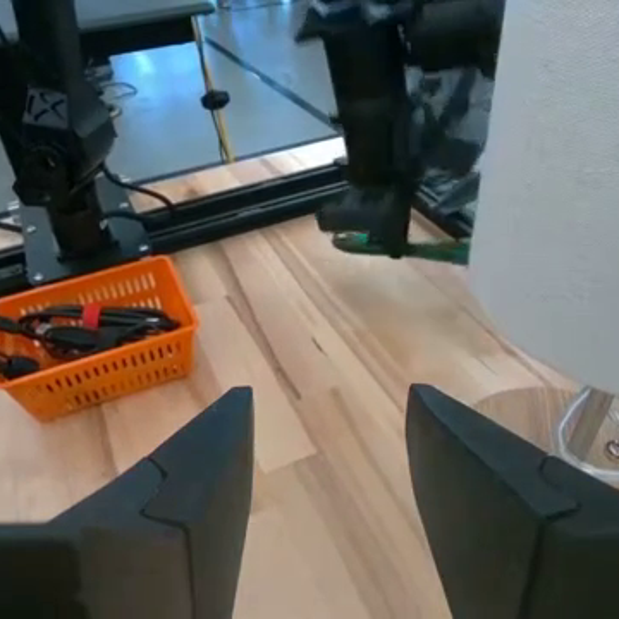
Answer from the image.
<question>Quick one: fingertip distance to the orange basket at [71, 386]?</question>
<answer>Around 0.350 metres to the orange basket.</answer>
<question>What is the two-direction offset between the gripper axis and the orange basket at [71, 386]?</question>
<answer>It's 0.168 metres to the left and 0.141 metres down in the gripper's frame.</answer>
